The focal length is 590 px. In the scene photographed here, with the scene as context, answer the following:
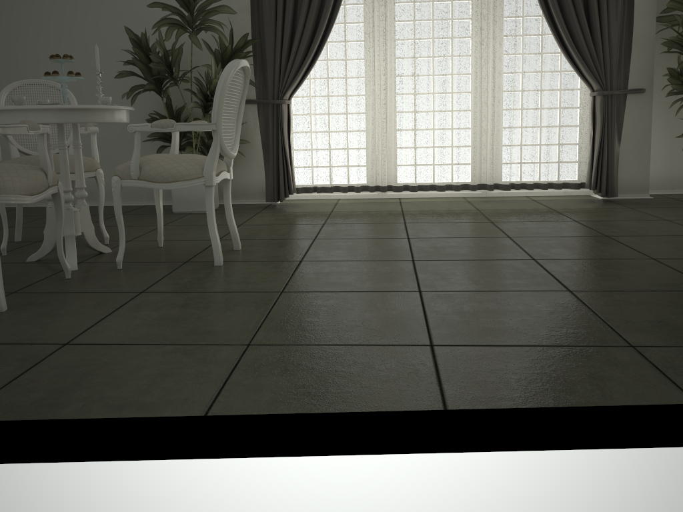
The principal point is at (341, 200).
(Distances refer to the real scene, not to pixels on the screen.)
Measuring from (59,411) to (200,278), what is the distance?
1313mm

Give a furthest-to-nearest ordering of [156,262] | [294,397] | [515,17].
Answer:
1. [515,17]
2. [156,262]
3. [294,397]

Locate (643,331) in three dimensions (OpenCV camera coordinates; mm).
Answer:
(996, 433, 1940)

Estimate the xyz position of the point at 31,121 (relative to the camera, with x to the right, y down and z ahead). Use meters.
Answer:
(-1.30, -0.33, 2.46)

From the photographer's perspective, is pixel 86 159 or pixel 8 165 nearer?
pixel 8 165

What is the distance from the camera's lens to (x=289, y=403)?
1.49 metres

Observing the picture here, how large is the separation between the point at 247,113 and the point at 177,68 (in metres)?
0.90

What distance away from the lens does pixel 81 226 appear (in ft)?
10.6

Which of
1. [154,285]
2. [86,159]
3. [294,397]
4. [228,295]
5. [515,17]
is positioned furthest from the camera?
[515,17]

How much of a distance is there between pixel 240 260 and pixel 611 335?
6.17 ft

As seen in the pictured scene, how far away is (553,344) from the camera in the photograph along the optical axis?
1.85m

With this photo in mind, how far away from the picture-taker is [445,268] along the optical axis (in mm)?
2865

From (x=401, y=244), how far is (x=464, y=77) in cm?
238

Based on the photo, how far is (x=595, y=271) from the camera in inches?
108

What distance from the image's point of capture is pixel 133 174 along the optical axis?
9.64 ft

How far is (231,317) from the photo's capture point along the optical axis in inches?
86.0

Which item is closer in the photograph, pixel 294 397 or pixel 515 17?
pixel 294 397

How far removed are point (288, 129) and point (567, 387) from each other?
4064mm

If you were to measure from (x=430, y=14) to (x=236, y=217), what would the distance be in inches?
96.4

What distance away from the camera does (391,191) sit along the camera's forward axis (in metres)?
5.72

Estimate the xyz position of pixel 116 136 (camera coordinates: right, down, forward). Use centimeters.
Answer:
(-214, -61, 559)

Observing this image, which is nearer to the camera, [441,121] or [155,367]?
[155,367]

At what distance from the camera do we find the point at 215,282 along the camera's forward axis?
2.70 meters
